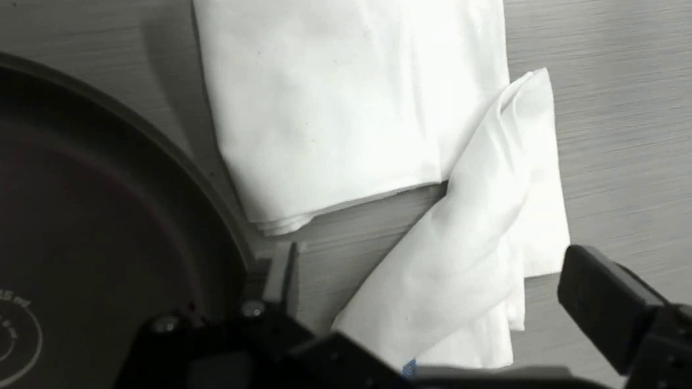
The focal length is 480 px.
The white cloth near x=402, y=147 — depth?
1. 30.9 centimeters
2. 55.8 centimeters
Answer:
1
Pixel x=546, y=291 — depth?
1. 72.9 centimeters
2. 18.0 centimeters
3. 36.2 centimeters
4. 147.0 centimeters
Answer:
3
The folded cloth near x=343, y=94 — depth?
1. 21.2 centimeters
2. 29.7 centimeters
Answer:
2
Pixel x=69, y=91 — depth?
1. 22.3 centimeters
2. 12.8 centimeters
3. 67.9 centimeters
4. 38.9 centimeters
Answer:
1
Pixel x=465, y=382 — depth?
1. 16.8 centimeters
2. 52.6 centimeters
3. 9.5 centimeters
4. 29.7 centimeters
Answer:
3
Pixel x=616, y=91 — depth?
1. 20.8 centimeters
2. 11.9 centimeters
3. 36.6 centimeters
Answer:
3
